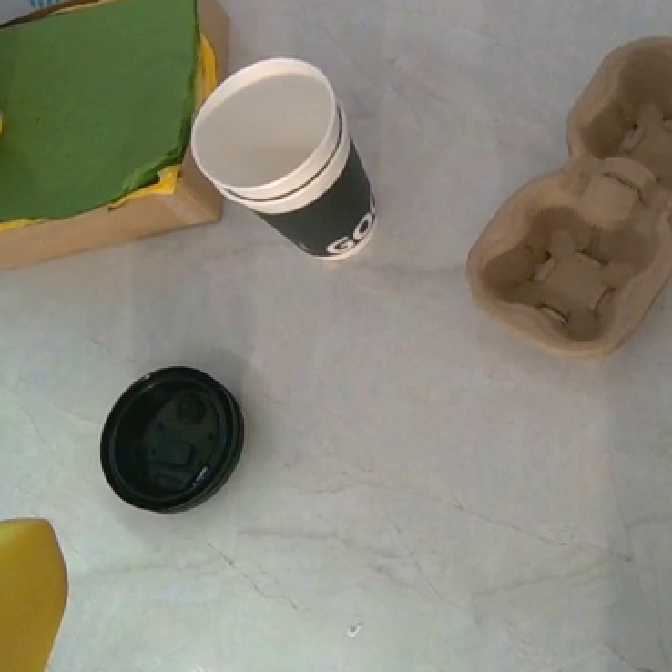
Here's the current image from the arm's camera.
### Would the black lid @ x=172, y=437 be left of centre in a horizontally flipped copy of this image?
no

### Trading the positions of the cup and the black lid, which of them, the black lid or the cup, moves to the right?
the black lid

